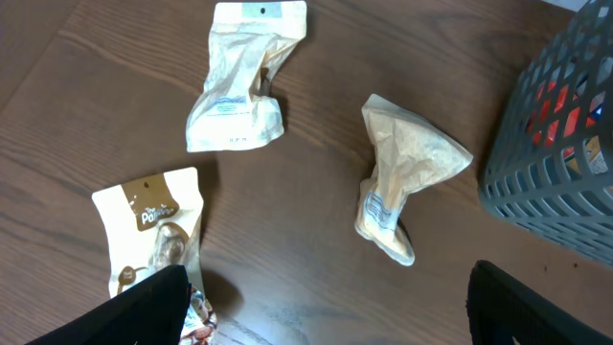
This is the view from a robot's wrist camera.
Camera's view: is rightward or leftward the way to push the brown-and-white packet located at (152,235) so it ends up touching the crumpled tan packet located at (402,182)? rightward
From the camera's view, which of right or left makes the statement 'the crumpled tan packet located at (402,182) lies to the ___ of the brown-and-white packet located at (152,235)' untrue? left
Swiping the cream packet located at (239,81) away from the gripper: left or right, from the camera's view? left
If the photo is cropped starting at the upper edge, would the brown-and-white packet located at (152,235) be removed before the cream packet located at (239,81)? no
